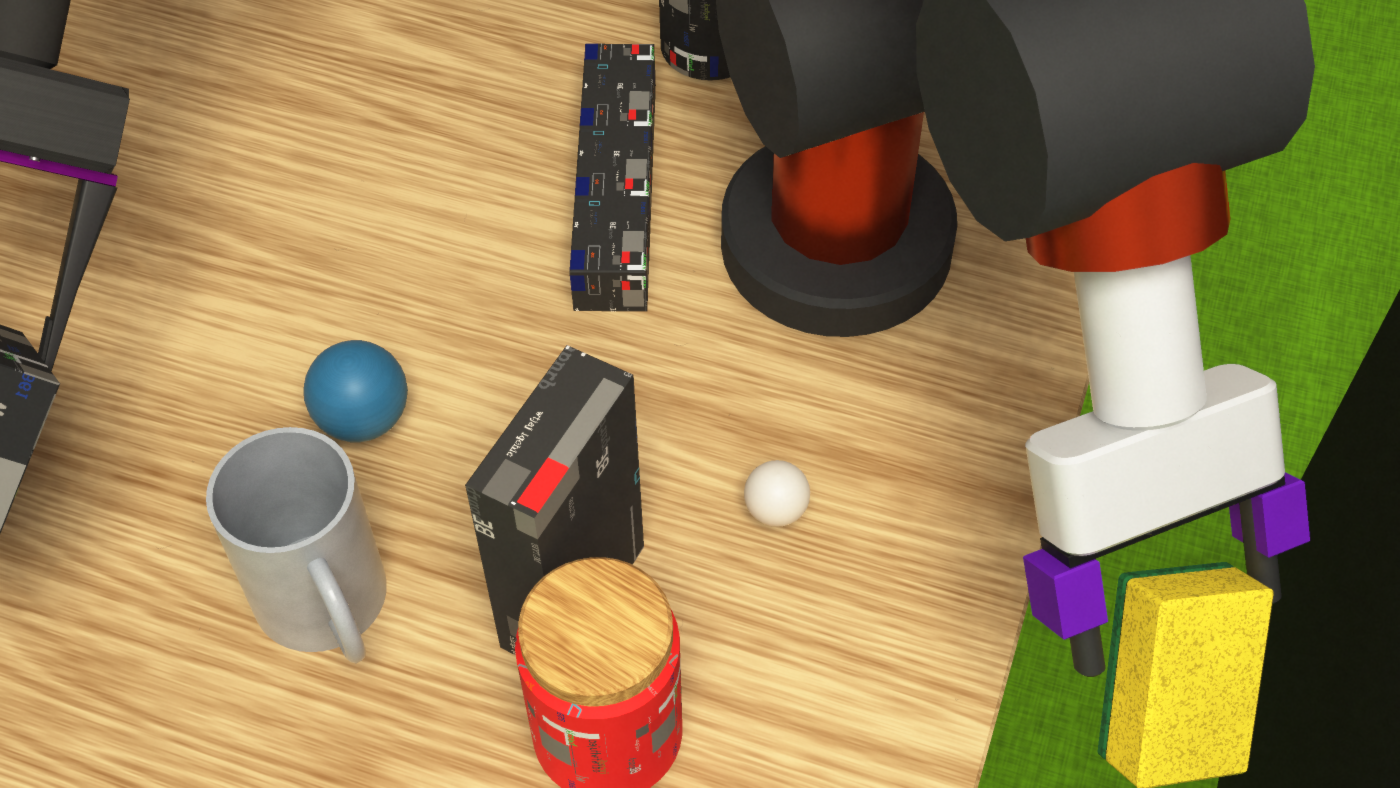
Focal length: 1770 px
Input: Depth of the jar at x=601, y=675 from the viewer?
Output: 78.2 centimetres.
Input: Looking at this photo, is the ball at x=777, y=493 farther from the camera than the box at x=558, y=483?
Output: Yes.
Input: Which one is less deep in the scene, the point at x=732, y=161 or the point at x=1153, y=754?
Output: The point at x=1153, y=754.
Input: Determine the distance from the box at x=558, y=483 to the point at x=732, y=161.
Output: 38.4 centimetres.
